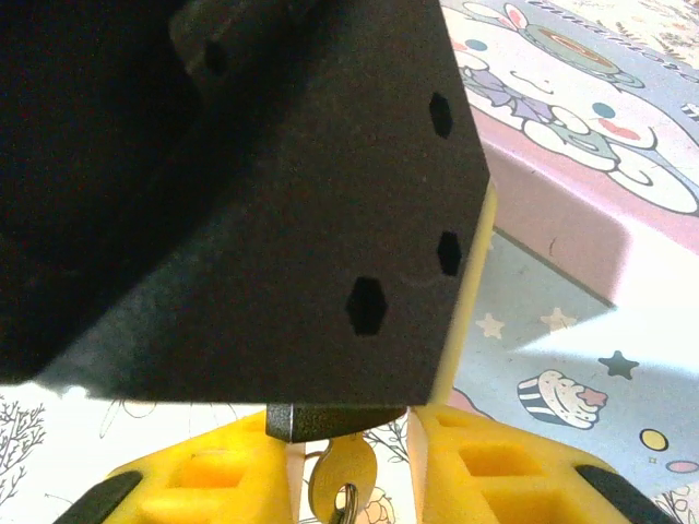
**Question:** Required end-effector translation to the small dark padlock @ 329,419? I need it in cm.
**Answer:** Left by 0.5 cm, up by 1.7 cm, back by 1.6 cm.

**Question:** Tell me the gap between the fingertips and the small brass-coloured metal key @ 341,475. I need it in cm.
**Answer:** 1.4 cm.

